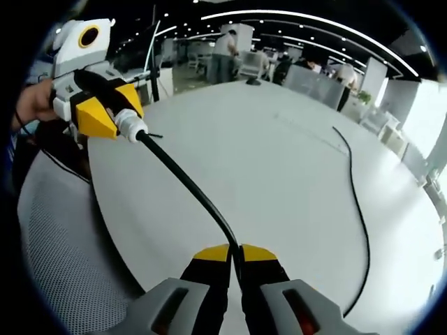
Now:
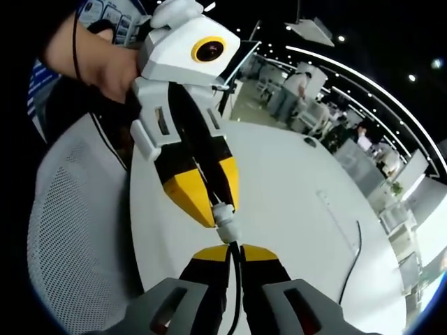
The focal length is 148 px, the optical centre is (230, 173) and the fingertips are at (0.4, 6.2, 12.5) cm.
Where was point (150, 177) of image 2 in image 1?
[107, 169]
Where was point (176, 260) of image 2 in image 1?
[156, 239]
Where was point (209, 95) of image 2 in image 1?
[105, 64]
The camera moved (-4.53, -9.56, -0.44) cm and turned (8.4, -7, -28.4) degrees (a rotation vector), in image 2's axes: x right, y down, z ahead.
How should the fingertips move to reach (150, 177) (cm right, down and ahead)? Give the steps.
Same point in image 1: (107, 169)
Lens distortion: too large to triangulate
Depth ≈ 29.9 cm
Right of the camera ≈ -17.9 cm
Down from the camera ≈ 0.9 cm
Offset = (right, down, depth) − fingertips = (-17.9, 0.9, 29.9) − (0.4, 6.2, 12.5) = (-18.3, -5.3, 17.4) cm
Between the fingers? no
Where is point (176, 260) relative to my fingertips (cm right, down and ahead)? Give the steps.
Same point in image 1: (156, 239)
Lens distortion: too large to triangulate
Depth ≈ 20.4 cm
Right of the camera ≈ -8.9 cm
Down from the camera ≈ 14.5 cm
Offset = (right, down, depth) − fingertips = (-8.9, 14.5, 20.4) − (0.4, 6.2, 12.5) = (-9.3, 8.3, 7.9) cm
Between the fingers? no
